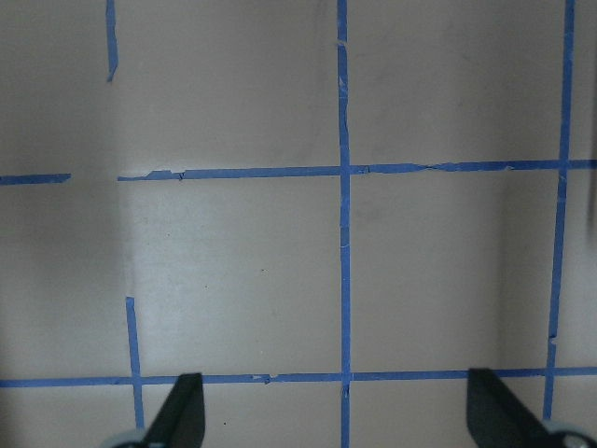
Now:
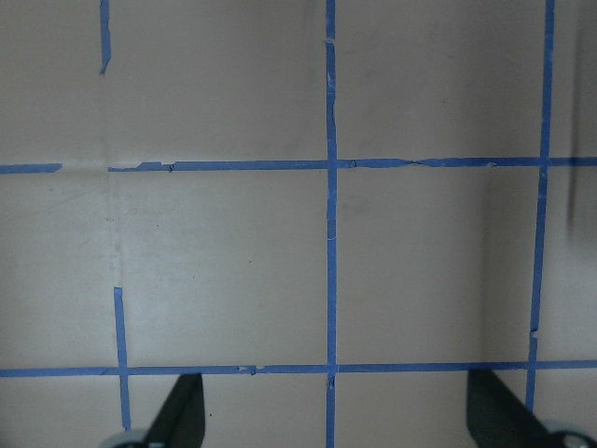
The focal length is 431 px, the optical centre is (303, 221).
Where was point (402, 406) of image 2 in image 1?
[418, 414]
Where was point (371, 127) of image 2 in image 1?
[385, 132]
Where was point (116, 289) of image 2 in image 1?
[127, 299]
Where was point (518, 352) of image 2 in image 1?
[536, 358]
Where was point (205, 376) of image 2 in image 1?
[219, 385]
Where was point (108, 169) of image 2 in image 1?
[118, 178]
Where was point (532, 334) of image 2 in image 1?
[550, 340]
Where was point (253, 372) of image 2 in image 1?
[267, 381]
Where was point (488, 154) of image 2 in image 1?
[505, 158]
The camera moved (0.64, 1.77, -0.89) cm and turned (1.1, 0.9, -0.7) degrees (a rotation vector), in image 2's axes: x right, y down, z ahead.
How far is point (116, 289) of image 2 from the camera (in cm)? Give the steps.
In image 1: (127, 299)
Lens distortion: small
With the camera's turn undone = (127, 299) rotated by (-1.1, -0.9, 0.7) degrees = (117, 306)
Parallax in y = 306 - 289 = 17 px
Pixels from centre = 306 - 221 = 85 px
Depth = (focal length · move down - pixels from centre · move ahead) / parallax = (431 · 1.77 - 85 · (-0.89)) / 17 = (762.87 - (-75.65)) / 17 = 838.52 / 17 = 49.3 cm
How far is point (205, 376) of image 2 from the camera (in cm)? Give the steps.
In image 1: (219, 385)
Lens distortion: small
With the camera's turn undone = (219, 385) rotated by (-1.1, -0.9, 0.7) degrees = (209, 394)
Parallax in y = 394 - 376 = 18 px
Pixels from centre = 394 - 221 = 173 px
Depth = (focal length · move down - pixels from centre · move ahead) / parallax = (431 · 1.77 - 173 · (-0.89)) / 18 = (762.87 - (-153.97)) / 18 = 916.84 / 18 = 50.9 cm
